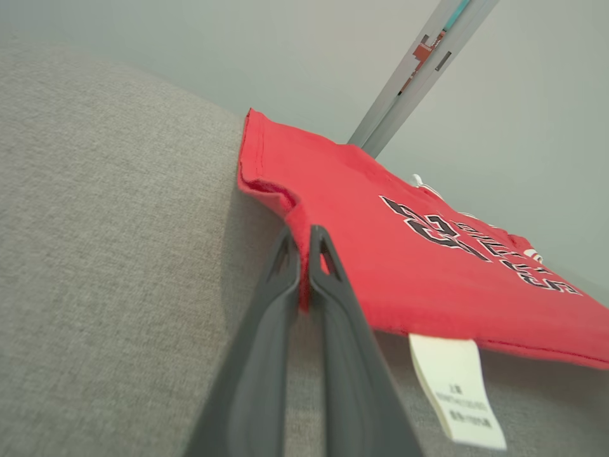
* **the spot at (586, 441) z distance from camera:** 22 centimetres
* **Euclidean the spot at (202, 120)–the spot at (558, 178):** 78 centimetres
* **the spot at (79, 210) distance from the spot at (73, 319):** 6 centimetres
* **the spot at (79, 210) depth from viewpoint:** 15 centimetres
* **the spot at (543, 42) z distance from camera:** 51 centimetres
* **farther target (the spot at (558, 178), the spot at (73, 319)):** The spot at (558, 178)
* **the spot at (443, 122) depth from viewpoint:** 61 centimetres
